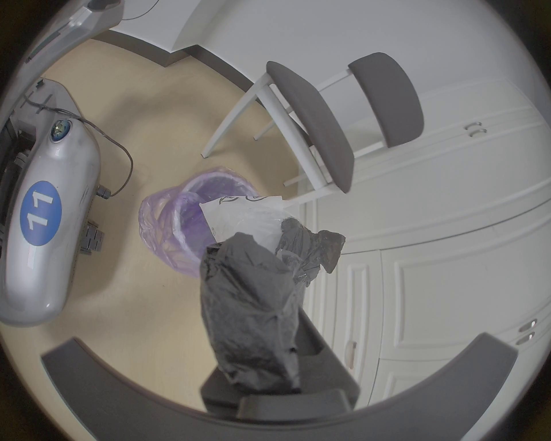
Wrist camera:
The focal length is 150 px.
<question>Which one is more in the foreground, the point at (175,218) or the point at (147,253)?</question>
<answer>point at (175,218)</answer>
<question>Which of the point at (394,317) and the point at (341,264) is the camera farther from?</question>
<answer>point at (341,264)</answer>
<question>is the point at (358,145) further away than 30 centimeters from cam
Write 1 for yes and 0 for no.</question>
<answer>1</answer>
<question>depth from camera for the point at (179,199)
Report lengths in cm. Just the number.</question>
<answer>24.3</answer>
